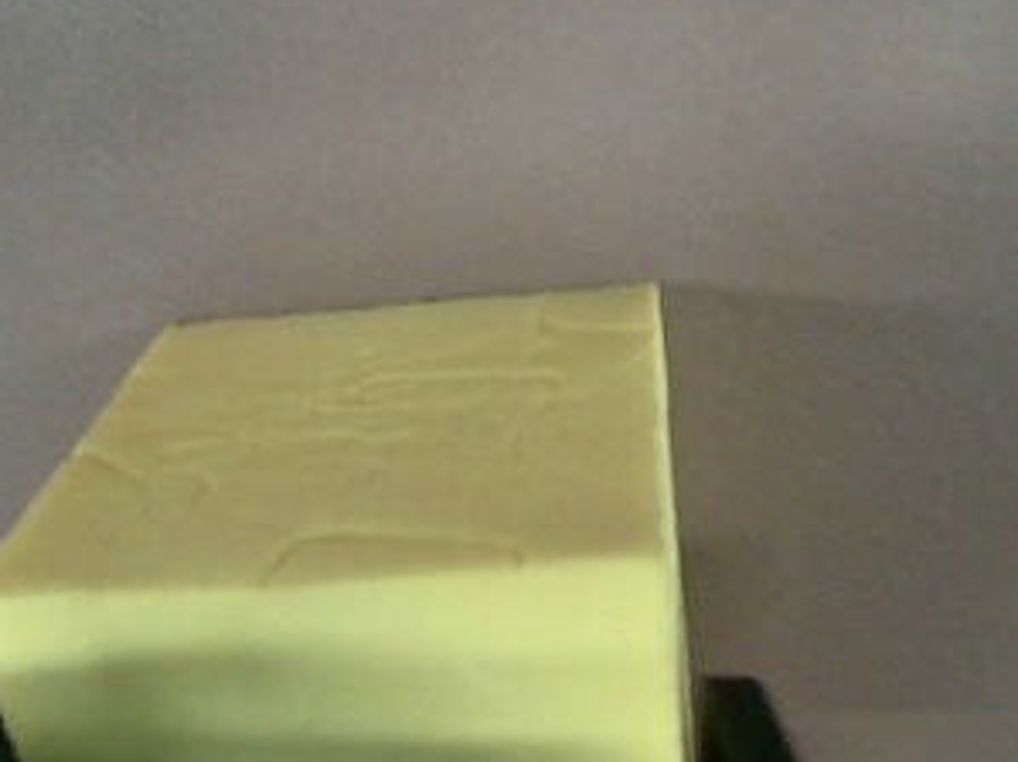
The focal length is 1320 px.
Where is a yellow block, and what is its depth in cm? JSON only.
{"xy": [331, 627], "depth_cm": 11.3}
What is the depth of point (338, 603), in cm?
11.3
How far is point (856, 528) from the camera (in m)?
0.17
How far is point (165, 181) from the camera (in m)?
0.17
